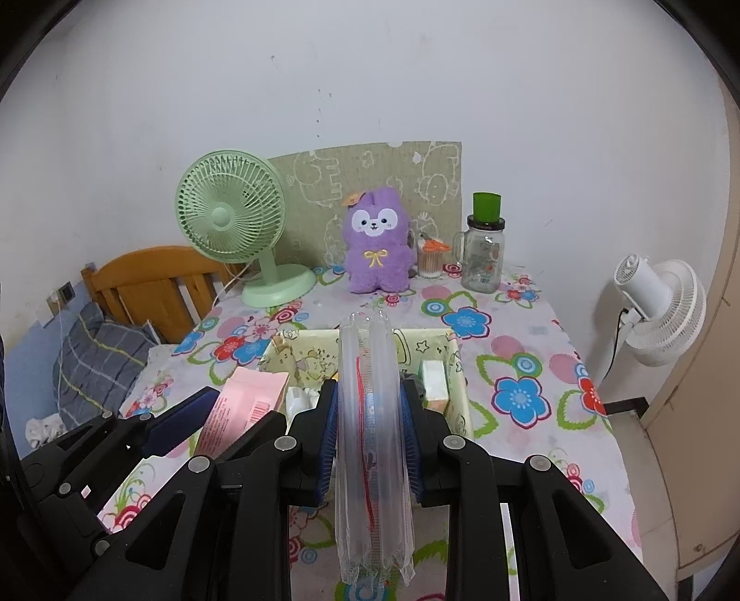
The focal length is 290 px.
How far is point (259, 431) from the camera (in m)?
0.11
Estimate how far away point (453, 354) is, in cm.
25.9
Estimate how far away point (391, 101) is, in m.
0.46
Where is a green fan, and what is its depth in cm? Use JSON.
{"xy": [230, 203], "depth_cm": 40.0}
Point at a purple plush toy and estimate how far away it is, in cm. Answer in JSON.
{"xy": [381, 259], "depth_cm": 52.7}
